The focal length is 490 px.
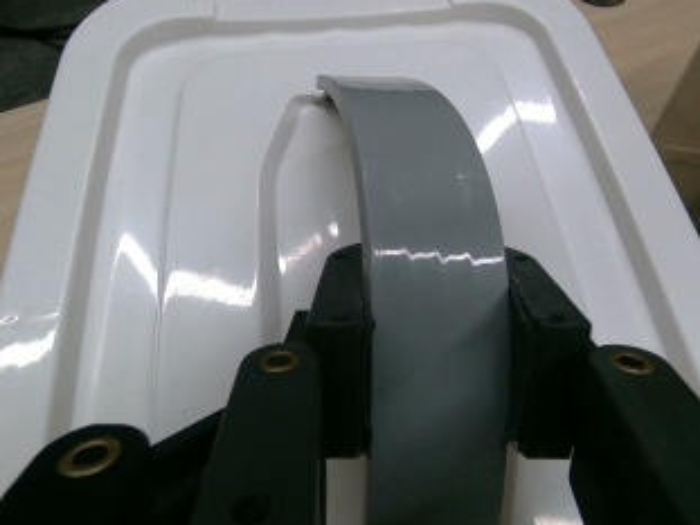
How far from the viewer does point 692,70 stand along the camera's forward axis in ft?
0.836

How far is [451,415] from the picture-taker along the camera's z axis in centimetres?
7.6

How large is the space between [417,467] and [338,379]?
19 mm

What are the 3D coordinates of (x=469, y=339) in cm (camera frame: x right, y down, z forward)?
(1.9, 1.2, 7.7)

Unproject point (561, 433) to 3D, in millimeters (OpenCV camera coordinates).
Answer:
(33, 27, 74)

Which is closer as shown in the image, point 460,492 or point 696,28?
point 460,492

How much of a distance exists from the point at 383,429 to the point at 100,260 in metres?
0.082

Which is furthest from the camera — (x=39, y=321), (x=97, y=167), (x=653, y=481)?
(x=97, y=167)

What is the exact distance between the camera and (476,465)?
0.077m

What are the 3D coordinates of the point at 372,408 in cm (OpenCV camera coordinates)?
(0.4, 2.2, 7.5)

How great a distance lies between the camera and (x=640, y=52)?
372 mm

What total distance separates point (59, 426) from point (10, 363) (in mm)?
16

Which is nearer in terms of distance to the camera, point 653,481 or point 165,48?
point 653,481

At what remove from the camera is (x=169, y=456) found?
0.218ft

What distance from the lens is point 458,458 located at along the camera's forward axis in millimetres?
77

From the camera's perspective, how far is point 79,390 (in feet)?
0.335

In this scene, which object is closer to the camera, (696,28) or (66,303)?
(66,303)

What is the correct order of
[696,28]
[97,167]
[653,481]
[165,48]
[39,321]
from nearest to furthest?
[653,481], [39,321], [97,167], [165,48], [696,28]

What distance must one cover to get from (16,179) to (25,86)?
1269 mm

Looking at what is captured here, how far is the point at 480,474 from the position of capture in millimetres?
78

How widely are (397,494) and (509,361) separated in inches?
1.08

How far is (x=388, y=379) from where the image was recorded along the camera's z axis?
0.075m
